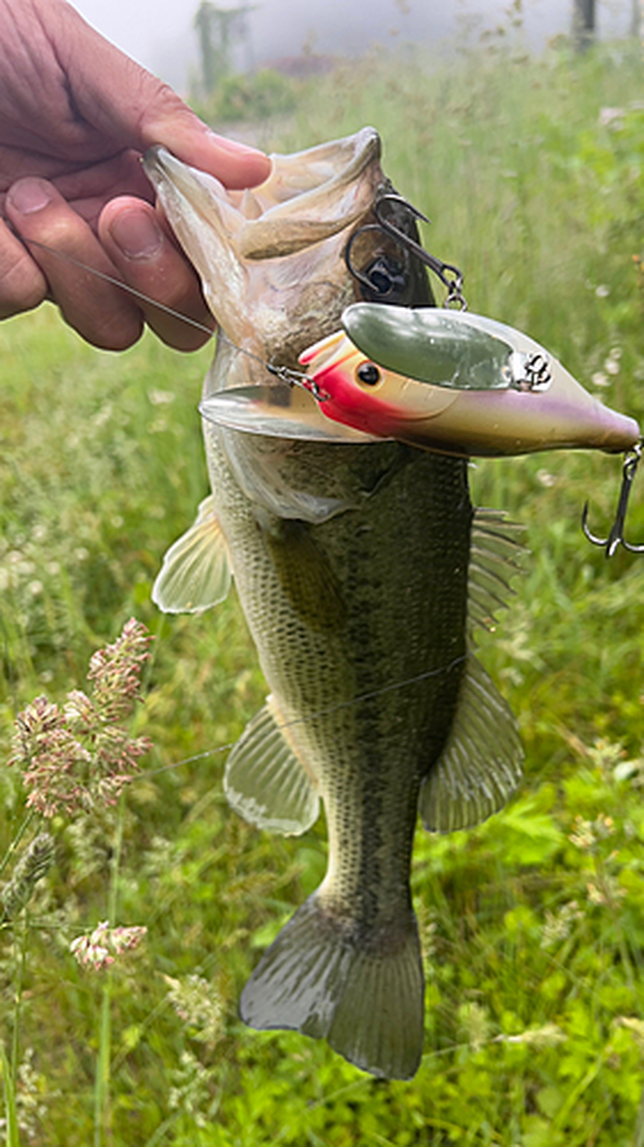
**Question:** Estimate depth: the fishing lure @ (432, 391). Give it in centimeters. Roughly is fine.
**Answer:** The camera is 32 centimeters from the fishing lure @ (432, 391).

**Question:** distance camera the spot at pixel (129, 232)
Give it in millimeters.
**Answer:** Looks like 476 millimeters.

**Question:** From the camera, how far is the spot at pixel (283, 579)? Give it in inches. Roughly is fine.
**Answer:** Estimated at 19 inches.

